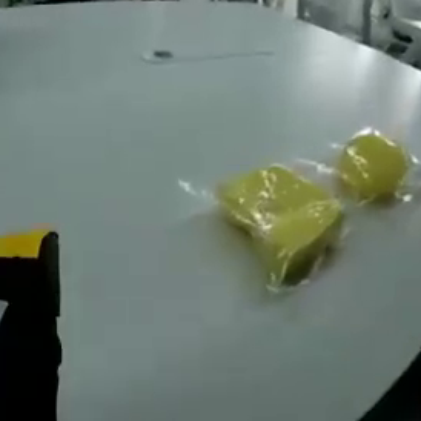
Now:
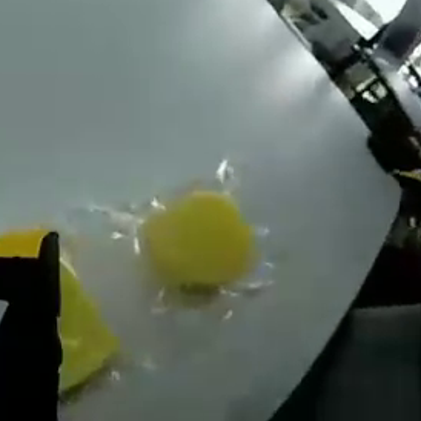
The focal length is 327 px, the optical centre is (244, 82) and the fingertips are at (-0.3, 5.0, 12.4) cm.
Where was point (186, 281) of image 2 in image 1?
[371, 193]
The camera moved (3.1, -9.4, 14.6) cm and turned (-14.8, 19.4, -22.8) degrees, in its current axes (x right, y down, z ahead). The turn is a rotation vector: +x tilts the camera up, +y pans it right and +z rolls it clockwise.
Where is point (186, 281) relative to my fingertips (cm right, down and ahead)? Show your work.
In image 1: (371, 193)
Lens distortion: too large to triangulate
Depth ≈ 20.5 cm
Right of the camera ≈ -4.2 cm
Down from the camera ≈ 14.7 cm
From the fingertips = (right, down, depth) - fingertips = (-4.2, 14.7, 20.5) - (-0.3, 5.0, 12.4) = (-3.9, 9.7, 8.1) cm
Between the fingers? no
